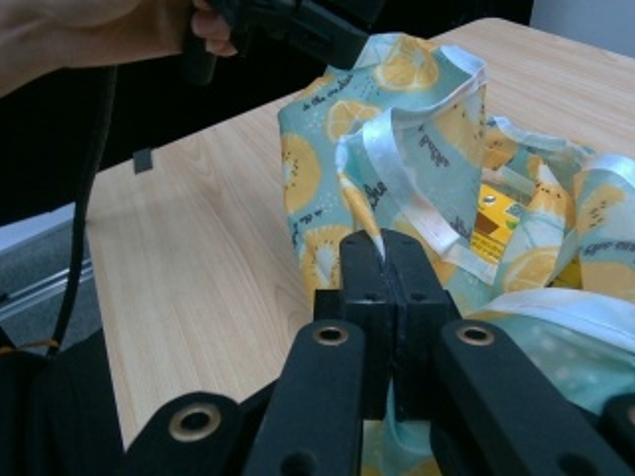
Behind the spot at pixel x=185, y=344, at a greater camera distance, sits the spot at pixel x=211, y=256, by 0.062 m.
